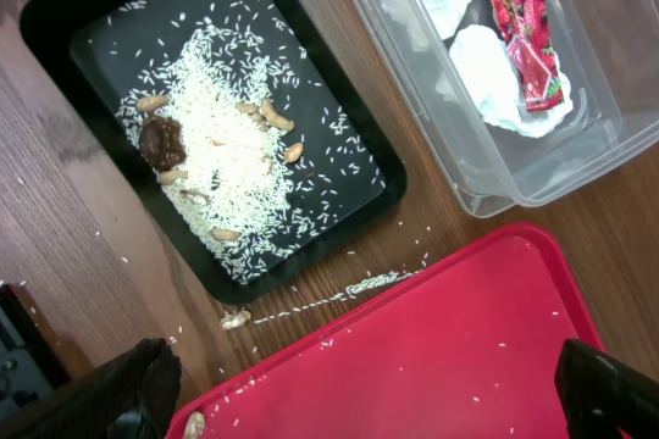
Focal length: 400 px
Input: For the fingers to point straight at the black tray at pixel column 62, row 23, how much horizontal and vertical travel is needed?
Output: left 23.8 centimeters / up 7.5 centimeters
Input: What's the forward offset of the black tray at pixel column 62, row 23 from the fingertips along the tool axis?
Output: 27.1 centimeters
